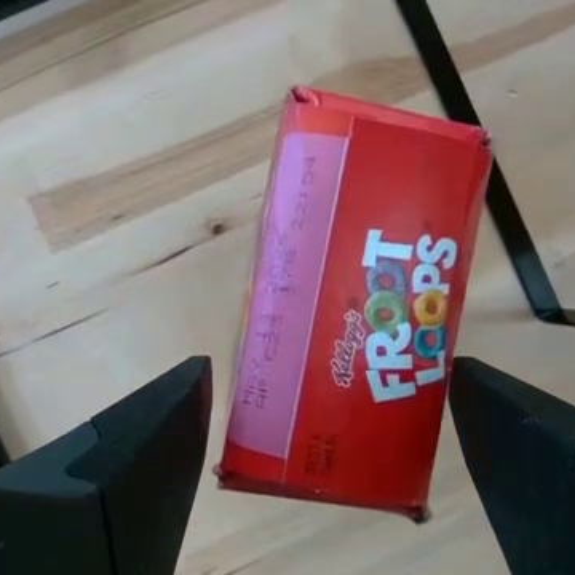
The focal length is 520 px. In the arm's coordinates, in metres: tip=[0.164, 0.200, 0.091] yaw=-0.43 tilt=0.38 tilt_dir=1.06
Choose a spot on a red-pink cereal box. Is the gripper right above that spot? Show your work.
Red-pink cereal box: at (347, 379)
Where the gripper would land: (338, 381)
Error right in the image: about -0.002 m
Error up in the image: about 0.004 m
Image right, in the arm's axes = (cos(yaw), sin(yaw)) = (cos(-0.43), sin(-0.43)) = (0.909, -0.417)
Image up, in the arm's axes = (-sin(yaw), cos(yaw)) = (0.417, 0.909)
Move = error right * image right + error up * image up = -0.002 * (0.909, -0.417) + 0.004 * (0.417, 0.909) = (0.000, 0.004) m
New position = tip + move = (0.164, 0.200) + (0.000, 0.004) = (0.164, 0.204) m
Distance to move = sqrt(0.000^2 + 0.004^2) = 0.004 m
Lined up (within 0.02 m)? 0.004 < 0.02, so yes
